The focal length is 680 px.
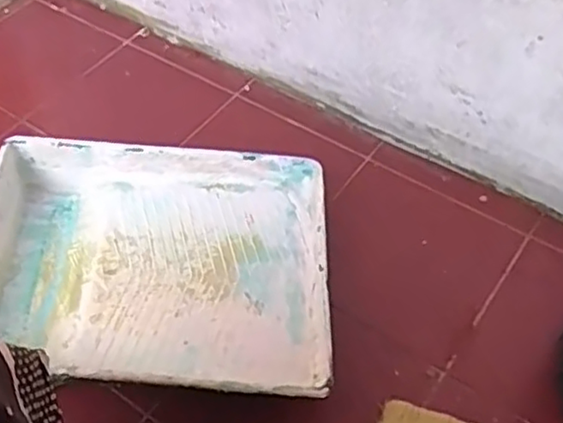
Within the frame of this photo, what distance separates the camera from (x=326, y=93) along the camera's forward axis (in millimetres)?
863

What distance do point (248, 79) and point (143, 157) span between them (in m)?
0.239

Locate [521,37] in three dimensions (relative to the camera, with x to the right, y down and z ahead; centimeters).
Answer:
(22.6, -16.5, 66.8)

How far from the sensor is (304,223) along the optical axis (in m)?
0.735

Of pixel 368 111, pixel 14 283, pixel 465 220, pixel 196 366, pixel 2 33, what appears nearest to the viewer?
pixel 196 366

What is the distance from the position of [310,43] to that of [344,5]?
7.7cm

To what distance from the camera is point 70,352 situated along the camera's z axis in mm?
640

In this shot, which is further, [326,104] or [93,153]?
[326,104]

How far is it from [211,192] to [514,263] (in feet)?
1.095

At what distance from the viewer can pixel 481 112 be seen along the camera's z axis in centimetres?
75.6

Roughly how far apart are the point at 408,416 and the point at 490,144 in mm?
326

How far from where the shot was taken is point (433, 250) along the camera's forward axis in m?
0.741

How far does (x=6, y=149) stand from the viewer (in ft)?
2.327

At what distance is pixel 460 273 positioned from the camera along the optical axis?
72.7 cm

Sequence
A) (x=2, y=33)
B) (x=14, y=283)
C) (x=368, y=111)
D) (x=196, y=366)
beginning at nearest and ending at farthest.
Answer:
(x=196, y=366), (x=14, y=283), (x=368, y=111), (x=2, y=33)

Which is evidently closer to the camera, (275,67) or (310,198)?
(310,198)

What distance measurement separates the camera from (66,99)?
102.0 centimetres

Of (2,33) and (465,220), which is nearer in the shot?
(465,220)

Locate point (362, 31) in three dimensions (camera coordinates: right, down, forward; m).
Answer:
(0.090, -0.202, 0.776)

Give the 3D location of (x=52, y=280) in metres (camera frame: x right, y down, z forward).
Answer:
(-0.243, 0.073, 0.704)

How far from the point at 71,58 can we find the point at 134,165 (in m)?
0.294

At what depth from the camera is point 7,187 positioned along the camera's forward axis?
707 millimetres

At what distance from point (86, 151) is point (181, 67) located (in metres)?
0.259
